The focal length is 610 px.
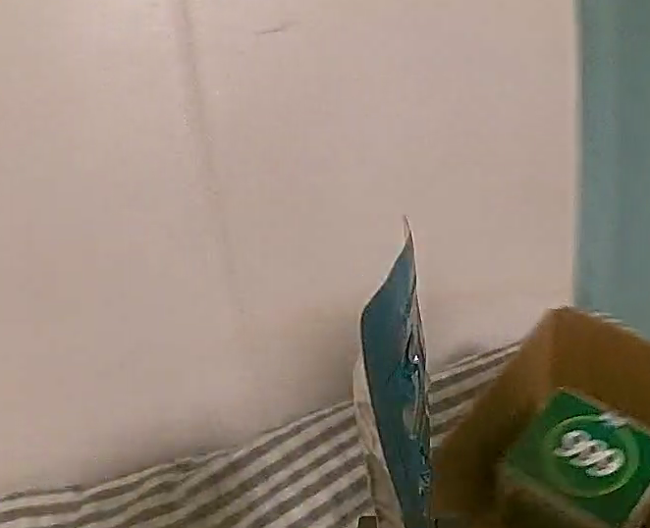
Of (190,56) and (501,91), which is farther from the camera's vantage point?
(501,91)

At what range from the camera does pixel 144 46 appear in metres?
0.38

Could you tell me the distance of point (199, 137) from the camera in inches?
16.30

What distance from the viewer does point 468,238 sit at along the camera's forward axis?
514mm

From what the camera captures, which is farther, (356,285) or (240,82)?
(356,285)

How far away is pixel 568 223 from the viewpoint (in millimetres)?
546

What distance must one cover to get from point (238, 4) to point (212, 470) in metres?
0.34

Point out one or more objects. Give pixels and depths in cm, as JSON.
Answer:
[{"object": "white wall", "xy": [34, 153], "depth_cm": 37.8}, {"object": "green box", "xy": [589, 472], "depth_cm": 31.4}]

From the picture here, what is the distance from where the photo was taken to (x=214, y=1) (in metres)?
0.38

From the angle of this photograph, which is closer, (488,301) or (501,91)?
(501,91)

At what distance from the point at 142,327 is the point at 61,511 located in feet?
0.53

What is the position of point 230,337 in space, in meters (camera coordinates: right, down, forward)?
(-0.075, 0.056, 0.472)

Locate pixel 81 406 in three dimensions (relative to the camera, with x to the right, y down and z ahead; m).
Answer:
(-0.197, 0.105, 0.445)

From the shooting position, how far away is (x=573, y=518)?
11.73 inches

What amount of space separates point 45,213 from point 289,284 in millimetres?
195

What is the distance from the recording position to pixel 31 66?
0.36 meters

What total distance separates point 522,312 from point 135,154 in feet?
1.25

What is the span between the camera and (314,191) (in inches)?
17.94
